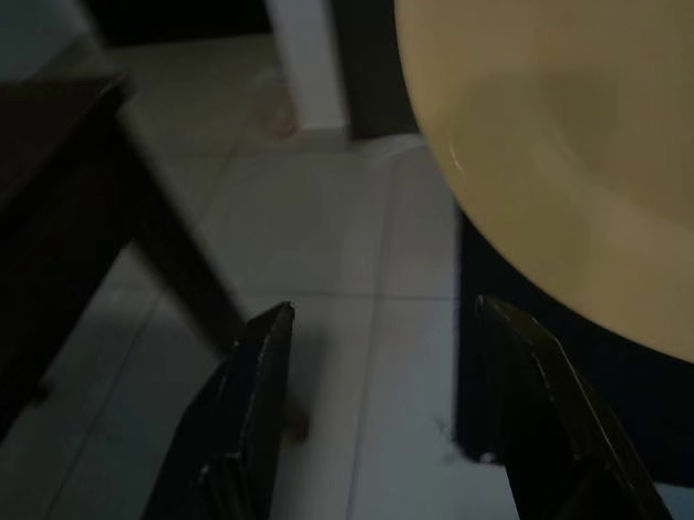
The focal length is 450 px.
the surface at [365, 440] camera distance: 748 millimeters
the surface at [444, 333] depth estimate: 835 millimeters
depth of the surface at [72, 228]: 305 millimeters
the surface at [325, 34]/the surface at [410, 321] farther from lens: the surface at [325, 34]
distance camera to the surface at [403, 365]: 815 millimeters
